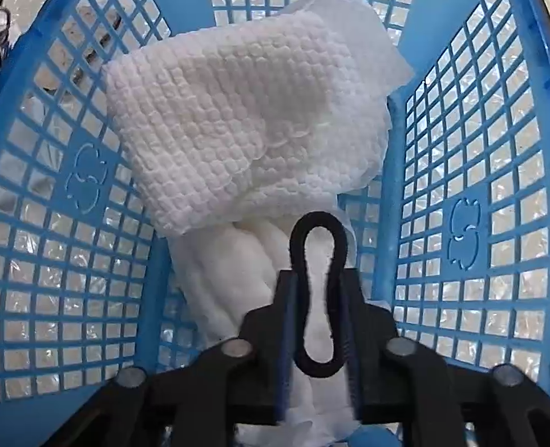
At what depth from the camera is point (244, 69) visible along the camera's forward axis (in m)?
0.128

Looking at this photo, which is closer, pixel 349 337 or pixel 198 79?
pixel 349 337

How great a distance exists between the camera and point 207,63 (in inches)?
4.94

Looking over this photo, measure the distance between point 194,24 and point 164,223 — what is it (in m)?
0.125

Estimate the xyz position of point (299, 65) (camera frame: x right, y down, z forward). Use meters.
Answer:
(0.009, -0.062, 0.128)

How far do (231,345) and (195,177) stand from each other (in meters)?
0.075

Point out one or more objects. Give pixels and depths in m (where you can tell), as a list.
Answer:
- blue basket (437, 167)
- white waffle-textured cloth (231, 121): 0.136 m
- hair tie (320, 293)

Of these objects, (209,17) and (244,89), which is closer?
(244,89)

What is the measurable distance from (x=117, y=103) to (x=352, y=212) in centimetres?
14.7

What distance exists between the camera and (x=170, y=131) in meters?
0.133

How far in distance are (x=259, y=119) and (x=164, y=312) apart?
0.436 feet

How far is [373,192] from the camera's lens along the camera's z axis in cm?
21.3

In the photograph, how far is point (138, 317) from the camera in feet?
0.669

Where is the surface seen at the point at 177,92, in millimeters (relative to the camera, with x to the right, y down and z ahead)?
(-40, -50, 128)

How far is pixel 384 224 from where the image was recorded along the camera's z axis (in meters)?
0.209

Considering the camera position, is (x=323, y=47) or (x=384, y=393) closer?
(x=384, y=393)

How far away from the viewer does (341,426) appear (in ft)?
0.493

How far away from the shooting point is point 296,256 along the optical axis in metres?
0.119
